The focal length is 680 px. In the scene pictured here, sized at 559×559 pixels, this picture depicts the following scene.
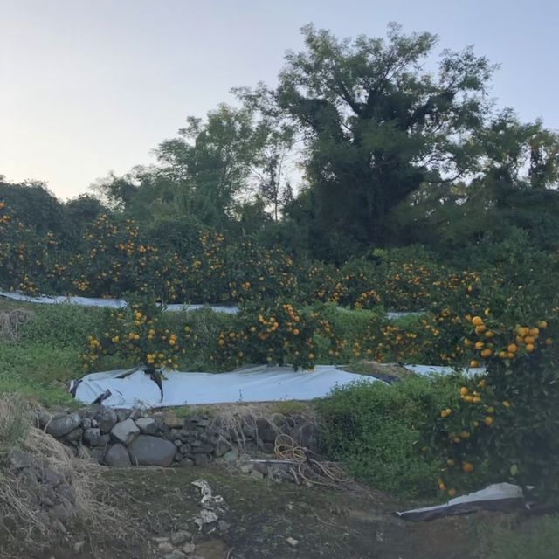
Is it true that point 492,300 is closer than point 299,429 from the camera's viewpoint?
Yes

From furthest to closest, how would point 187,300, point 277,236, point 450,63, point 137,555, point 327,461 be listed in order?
point 450,63
point 277,236
point 187,300
point 327,461
point 137,555

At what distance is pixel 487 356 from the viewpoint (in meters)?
4.32

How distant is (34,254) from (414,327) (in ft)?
20.4

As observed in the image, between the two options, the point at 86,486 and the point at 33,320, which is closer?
the point at 86,486

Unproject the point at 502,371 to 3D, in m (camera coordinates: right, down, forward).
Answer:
(1.43, 0.59, 4.33)

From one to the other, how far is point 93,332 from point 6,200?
226 inches

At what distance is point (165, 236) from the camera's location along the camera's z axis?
41.9ft

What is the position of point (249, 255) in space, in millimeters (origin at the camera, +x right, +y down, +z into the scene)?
(-542, -432, 12156)

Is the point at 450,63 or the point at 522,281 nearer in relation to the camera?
the point at 522,281

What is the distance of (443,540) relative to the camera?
448 cm

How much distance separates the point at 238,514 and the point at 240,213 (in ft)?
70.3

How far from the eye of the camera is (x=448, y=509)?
473cm

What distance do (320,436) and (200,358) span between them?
86.1 inches

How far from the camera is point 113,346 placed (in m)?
7.23

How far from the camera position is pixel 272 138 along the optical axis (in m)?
26.5

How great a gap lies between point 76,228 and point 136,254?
236cm

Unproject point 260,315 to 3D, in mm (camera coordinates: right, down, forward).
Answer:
(-219, 422, 7867)

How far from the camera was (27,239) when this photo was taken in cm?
1120

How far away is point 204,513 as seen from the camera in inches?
197

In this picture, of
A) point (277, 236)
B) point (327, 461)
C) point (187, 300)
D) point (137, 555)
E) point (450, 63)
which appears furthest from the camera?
point (450, 63)

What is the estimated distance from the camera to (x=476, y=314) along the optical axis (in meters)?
4.70

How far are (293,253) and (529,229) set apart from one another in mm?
7713
